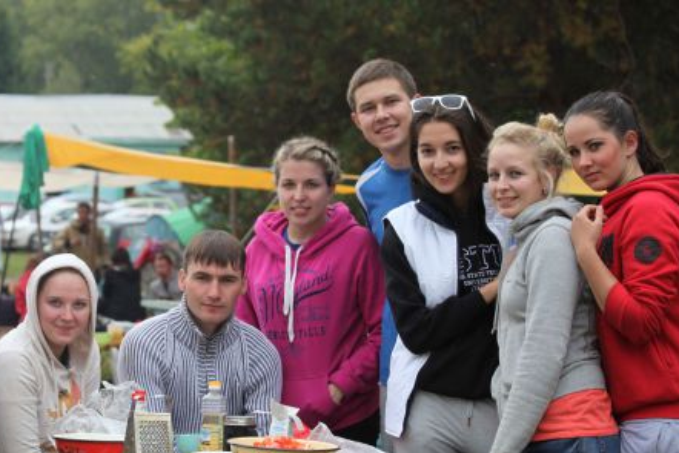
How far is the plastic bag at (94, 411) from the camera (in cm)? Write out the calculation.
Endpoints: (54, 432), (135, 384)
Physical size ≈ 30.4 cm
Size in the image = √((135 − 54)² + (432 − 384)²) = 94 px
Focal length ≈ 1420 px
Distance = focal length × physical size / size in the image = 1420 × 30.4 / 94 = 459.2 cm
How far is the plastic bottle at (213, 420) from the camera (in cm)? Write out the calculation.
Endpoints: (214, 380), (211, 451)
Physical size ≈ 22.6 cm
Size in the image = √((214 − 211)² + (451 − 380)²) = 71 px
Distance = focal length × physical size / size in the image = 1420 × 22.6 / 71 = 452.0 cm
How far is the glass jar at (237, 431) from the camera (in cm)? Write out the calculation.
Endpoints: (228, 415), (228, 450)
Physical size ≈ 11.3 cm
Size in the image = 450 − 415 = 35 px
Distance = focal length × physical size / size in the image = 1420 × 11.3 / 35 = 458.5 cm
